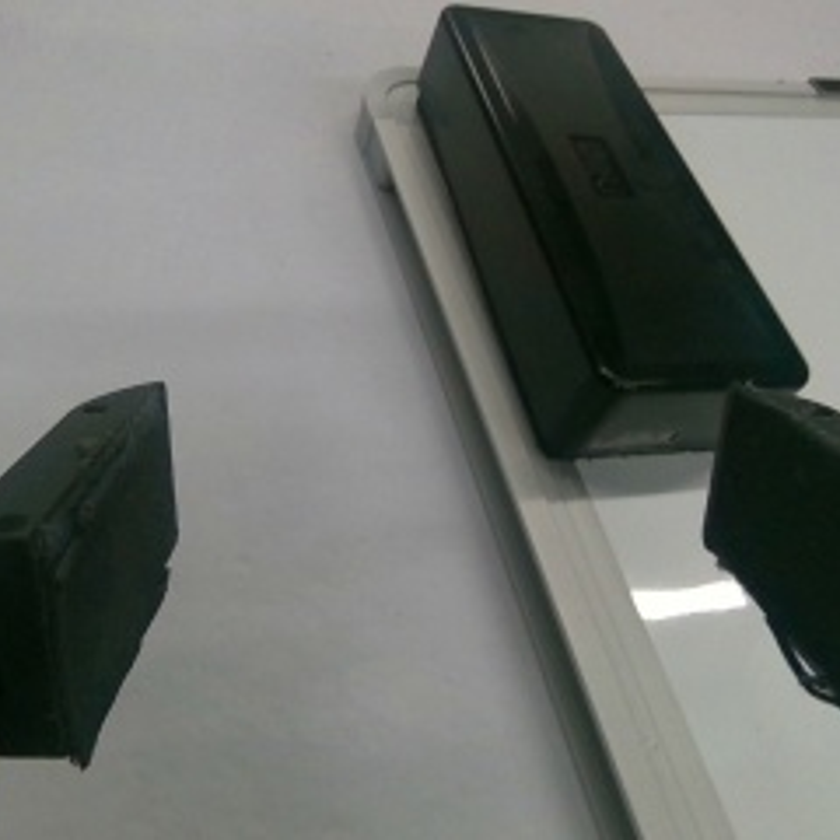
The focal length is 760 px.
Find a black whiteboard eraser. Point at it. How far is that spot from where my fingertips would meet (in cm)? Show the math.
Where the fingertips would meet: pixel (432, 433), depth ≈ 11.2 cm
Black whiteboard eraser: pixel (635, 316), depth ≈ 14.7 cm
Ahead = object depth - fingertip depth = 14.7 - 11.2 = 3.5 cm
Right of the fingertips ≈ 4.3 cm
Down from the fingertips ≈ -2.2 cm
Total distance = √(ahead² + right² + down²) = √(3.5² + 4.3² + (-2.2)²) = 6.0 cm
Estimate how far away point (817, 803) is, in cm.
13.9
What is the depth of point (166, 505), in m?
0.092
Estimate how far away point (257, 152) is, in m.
0.212
